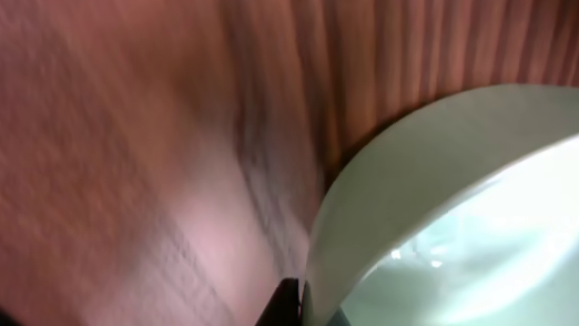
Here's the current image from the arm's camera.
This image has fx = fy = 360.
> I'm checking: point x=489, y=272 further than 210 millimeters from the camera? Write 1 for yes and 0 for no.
0
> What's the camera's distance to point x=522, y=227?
110 millimeters.
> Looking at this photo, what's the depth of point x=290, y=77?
96 millimeters.
